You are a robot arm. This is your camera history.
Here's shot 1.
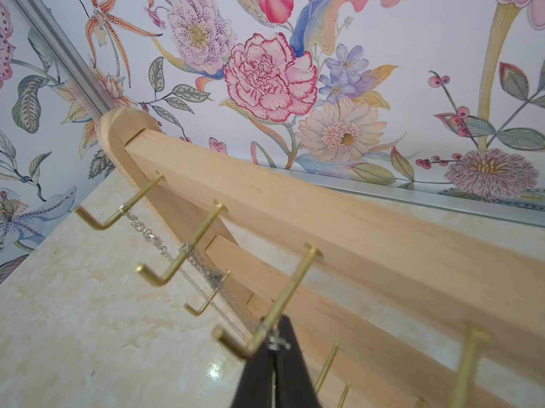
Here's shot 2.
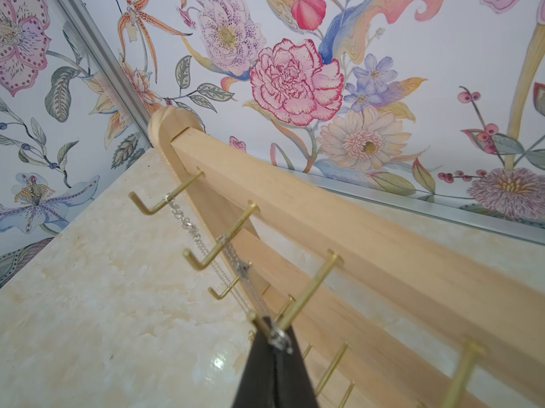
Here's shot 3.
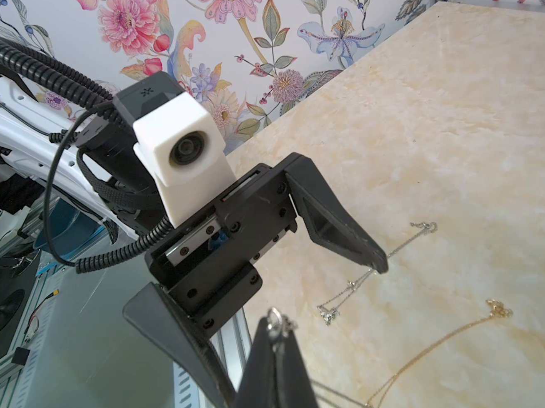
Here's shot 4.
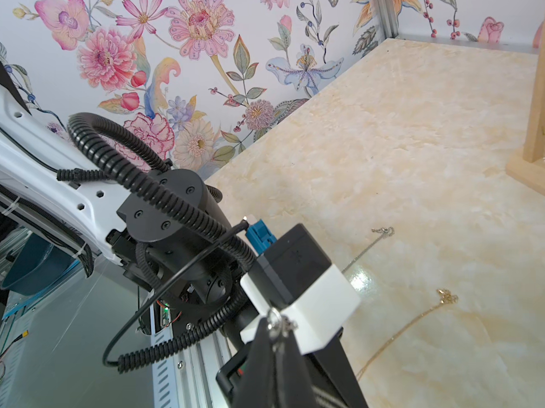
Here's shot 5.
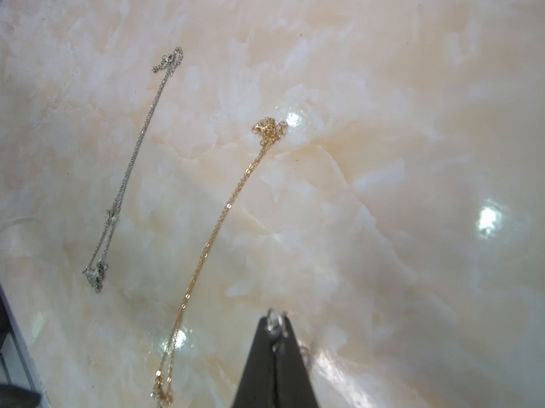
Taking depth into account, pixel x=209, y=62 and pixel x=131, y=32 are 10.8 centimeters apart.
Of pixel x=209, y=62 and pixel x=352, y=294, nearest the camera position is pixel x=352, y=294.
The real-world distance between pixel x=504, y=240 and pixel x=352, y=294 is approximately 6.4 centimeters.
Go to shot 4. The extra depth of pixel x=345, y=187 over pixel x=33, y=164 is 27.5 centimeters.
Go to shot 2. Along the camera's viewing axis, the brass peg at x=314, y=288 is 8.8 centimeters out.
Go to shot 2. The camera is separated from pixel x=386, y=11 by 27.0 centimeters.
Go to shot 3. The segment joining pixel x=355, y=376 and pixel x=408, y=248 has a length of 16.0 centimeters.
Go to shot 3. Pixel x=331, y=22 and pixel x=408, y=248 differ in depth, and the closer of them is pixel x=408, y=248.
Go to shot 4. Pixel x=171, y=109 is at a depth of 68.0 centimeters.
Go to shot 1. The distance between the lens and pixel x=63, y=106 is 57.7 centimeters.
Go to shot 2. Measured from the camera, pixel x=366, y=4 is 27.5 centimeters away.
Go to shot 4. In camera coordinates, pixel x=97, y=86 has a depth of 59.6 centimeters.
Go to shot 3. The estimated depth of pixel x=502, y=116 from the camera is 41.0 centimeters.
